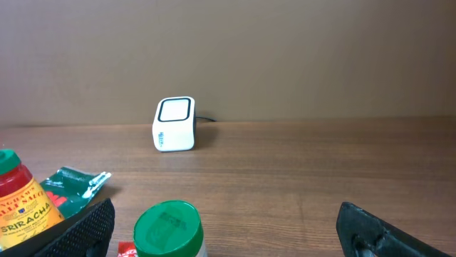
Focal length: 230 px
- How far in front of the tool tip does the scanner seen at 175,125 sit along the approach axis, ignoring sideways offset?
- 38.3 cm
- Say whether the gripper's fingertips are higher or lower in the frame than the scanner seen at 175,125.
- lower
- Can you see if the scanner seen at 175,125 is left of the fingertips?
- yes
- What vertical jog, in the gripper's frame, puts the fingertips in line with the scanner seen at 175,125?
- down by 13.0 cm
